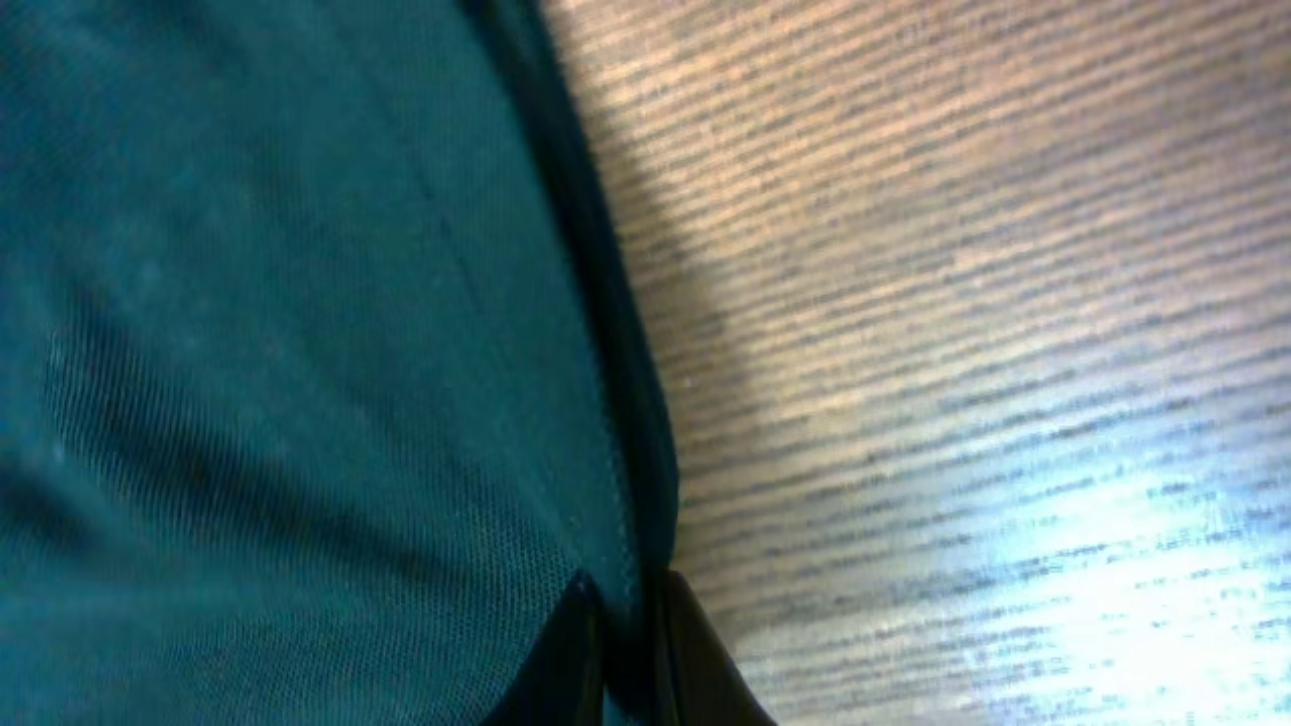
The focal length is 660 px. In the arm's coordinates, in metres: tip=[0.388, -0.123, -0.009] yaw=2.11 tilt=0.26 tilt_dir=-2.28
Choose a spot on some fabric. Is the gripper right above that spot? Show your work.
Fabric: pixel (333, 424)
Where the gripper would land: (641, 581)
Offset right in the image ≈ -0.049 m
Offset up in the image ≈ 0.023 m
Image right, in the arm's axes = (cos(yaw), sin(yaw)) = (cos(2.11), sin(2.11)) = (-0.513, 0.858)
Image up, in the arm's axes = (-sin(yaw), cos(yaw)) = (-0.858, -0.513)
Move = offset right × image right + offset up × image up = -0.049 × (-0.513, 0.858) + 0.023 × (-0.858, -0.513) = (0.005, -0.054) m
New position = tip + move = (0.388, -0.123) + (0.005, -0.054) = (0.393, -0.177) m
Length of the move = √(0.005² + (-0.054)²) = 0.054 m
Lined up (within 0.02 m)? 0.054 ≥ 0.02, so no
